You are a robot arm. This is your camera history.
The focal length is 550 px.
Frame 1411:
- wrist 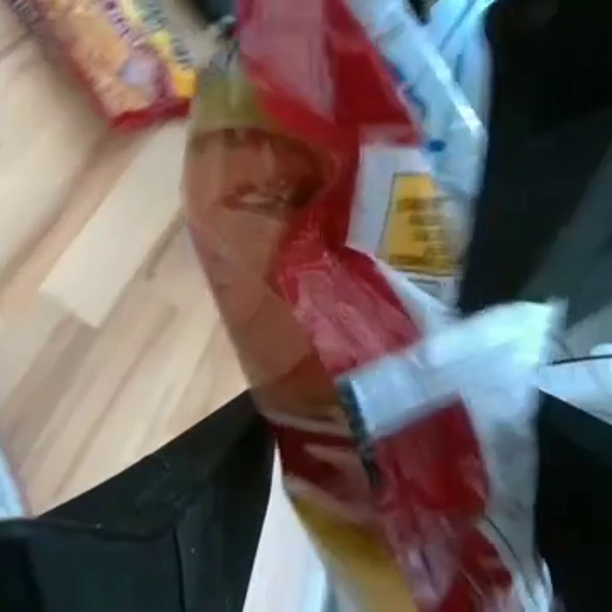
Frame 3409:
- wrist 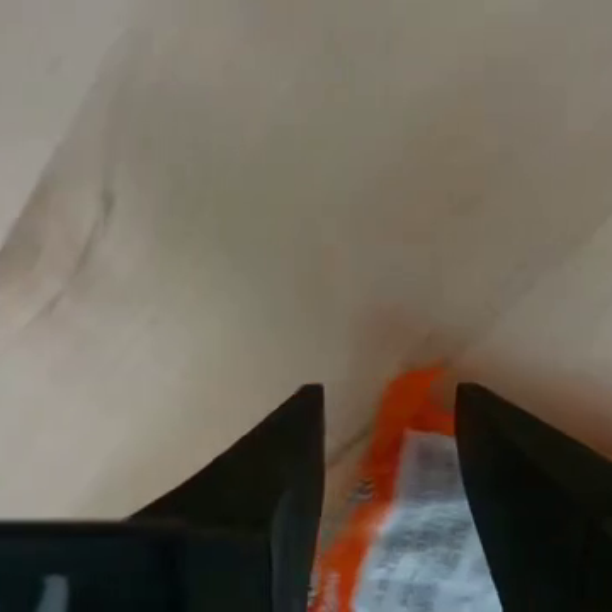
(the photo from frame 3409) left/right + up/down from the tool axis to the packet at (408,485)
right: 0.3 cm and down: 2.3 cm
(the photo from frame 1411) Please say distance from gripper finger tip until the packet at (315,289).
3.9 cm
